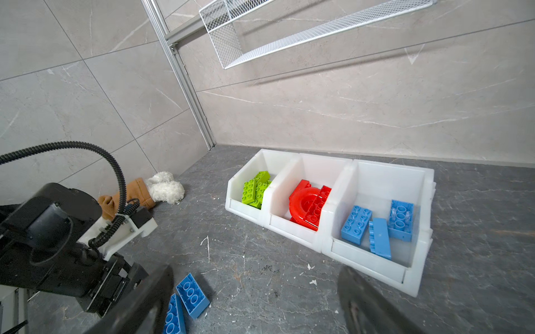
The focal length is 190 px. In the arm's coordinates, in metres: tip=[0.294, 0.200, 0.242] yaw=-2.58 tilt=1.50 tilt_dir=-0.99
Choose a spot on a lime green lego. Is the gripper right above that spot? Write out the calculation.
Lime green lego: at (249, 187)
Going straight down, the gripper lands: below the image
Offset right in the image: about -0.059 m
Offset up in the image: about 0.311 m
Image right, in the arm's axes = (cos(yaw), sin(yaw)) = (cos(-2.58), sin(-2.58)) = (-0.846, -0.533)
Image up, in the arm's axes = (-sin(yaw), cos(yaw)) = (0.533, -0.846)
Move = offset right * image right + offset up * image up = -0.059 * (-0.846, -0.533) + 0.311 * (0.533, -0.846) = (0.216, -0.232) m
New position = tip + move = (0.294, 0.200) + (0.216, -0.232) = (0.510, -0.032) m
Distance to move = sqrt(0.216^2 + (-0.232)^2) = 0.317 m
Lined up (within 0.02 m)? 0.317 >= 0.02, so no
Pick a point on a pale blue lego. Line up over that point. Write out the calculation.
Pale blue lego: at (196, 302)
Going straight down, the gripper lands: below the image
Offset right in the image: about -0.159 m
Offset up in the image: about 0.102 m
Image right, in the arm's axes = (cos(yaw), sin(yaw)) = (cos(-2.58), sin(-2.58)) = (-0.846, -0.533)
Image up, in the arm's axes = (-sin(yaw), cos(yaw)) = (0.533, -0.846)
Move = offset right * image right + offset up * image up = -0.159 * (-0.846, -0.533) + 0.102 * (0.533, -0.846) = (0.189, -0.002) m
New position = tip + move = (0.294, 0.200) + (0.189, -0.002) = (0.483, 0.198) m
Distance to move = sqrt(0.189^2 + (-0.002)^2) = 0.189 m
Already lined up (within 0.02 m)? 0.189 >= 0.02, so no
